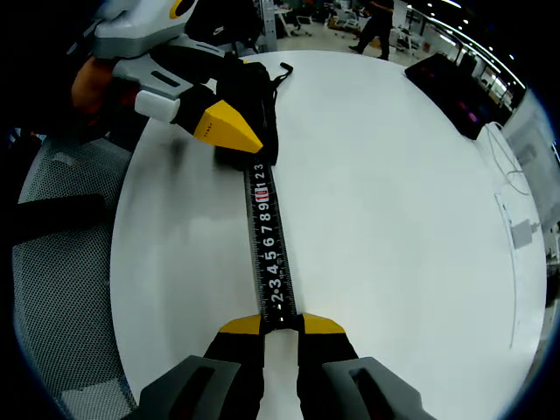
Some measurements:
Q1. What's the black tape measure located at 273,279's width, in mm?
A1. Something like 22 mm.

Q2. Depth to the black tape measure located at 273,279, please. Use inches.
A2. That's 4.5 in.

